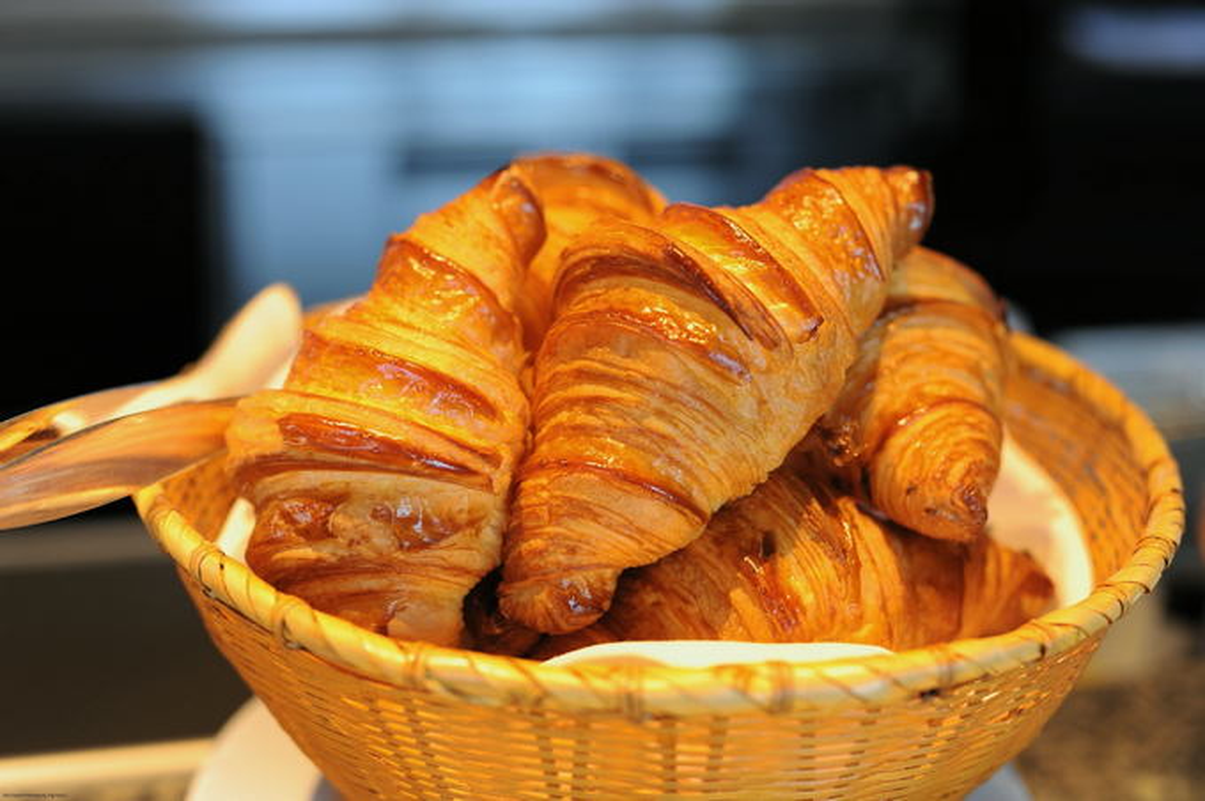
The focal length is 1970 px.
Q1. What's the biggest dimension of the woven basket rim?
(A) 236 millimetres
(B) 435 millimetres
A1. A

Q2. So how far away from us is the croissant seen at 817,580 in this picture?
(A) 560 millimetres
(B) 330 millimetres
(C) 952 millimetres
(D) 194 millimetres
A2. A

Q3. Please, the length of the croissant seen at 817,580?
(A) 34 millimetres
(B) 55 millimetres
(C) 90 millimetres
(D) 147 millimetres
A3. D

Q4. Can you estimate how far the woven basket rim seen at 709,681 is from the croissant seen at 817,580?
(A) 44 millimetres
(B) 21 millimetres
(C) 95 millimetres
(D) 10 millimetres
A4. C

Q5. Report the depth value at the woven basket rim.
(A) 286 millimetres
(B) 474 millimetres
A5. B

